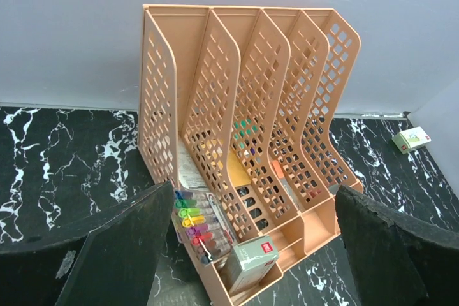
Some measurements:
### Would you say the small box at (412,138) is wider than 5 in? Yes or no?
no

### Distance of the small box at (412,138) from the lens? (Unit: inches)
about 30.6 in

